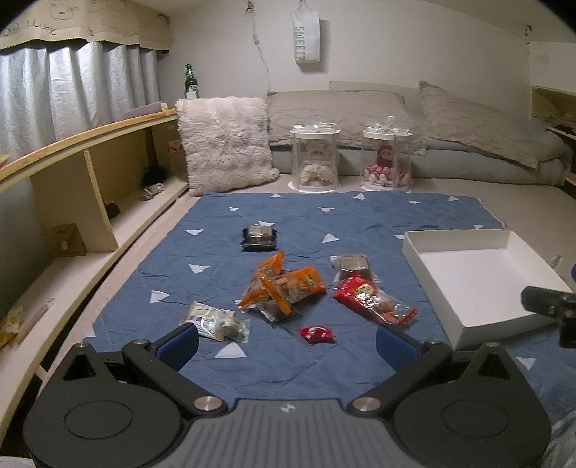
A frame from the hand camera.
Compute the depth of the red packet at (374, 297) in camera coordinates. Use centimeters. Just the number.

40.1

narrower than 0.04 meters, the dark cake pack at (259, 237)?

Nope.

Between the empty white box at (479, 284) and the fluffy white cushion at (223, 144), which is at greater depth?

fluffy white cushion

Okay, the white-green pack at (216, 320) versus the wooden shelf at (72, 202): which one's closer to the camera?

white-green pack

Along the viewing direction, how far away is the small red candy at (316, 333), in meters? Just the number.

0.357

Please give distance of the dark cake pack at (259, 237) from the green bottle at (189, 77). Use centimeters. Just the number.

116.8

